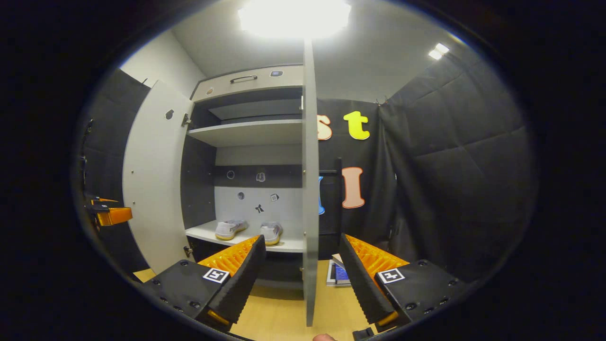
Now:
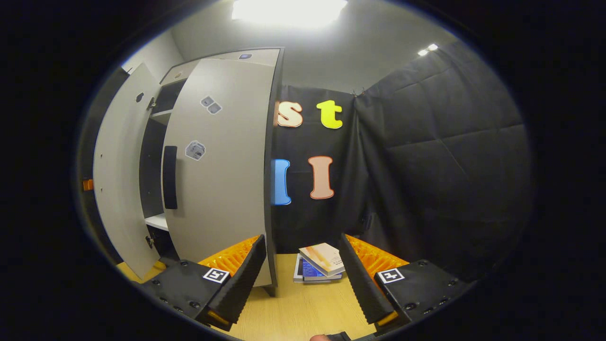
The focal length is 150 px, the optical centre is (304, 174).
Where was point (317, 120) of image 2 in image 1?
[346, 131]
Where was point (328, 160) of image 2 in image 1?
[359, 170]
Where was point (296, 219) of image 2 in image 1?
[330, 227]
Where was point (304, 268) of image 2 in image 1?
[337, 272]
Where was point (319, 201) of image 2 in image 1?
[351, 210]
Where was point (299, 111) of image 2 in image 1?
[327, 123]
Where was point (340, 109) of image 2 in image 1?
[366, 119]
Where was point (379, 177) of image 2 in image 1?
[407, 185]
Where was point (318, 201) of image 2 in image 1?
[350, 210]
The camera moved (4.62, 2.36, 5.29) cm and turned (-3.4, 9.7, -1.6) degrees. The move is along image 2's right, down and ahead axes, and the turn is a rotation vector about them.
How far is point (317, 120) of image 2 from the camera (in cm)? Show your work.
Same point in image 1: (346, 131)
Lens distortion: too large to triangulate
Estimated depth ≈ 100.9 cm
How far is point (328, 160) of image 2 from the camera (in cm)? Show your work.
Same point in image 1: (359, 170)
Lens distortion: small
Without the rotation = (359, 170) rotated by (3.4, -9.7, 1.6) degrees = (332, 163)
Parallax in x = 332 − 328 = 4 px, too small to triangulate
Estimated depth ≈ 101.0 cm
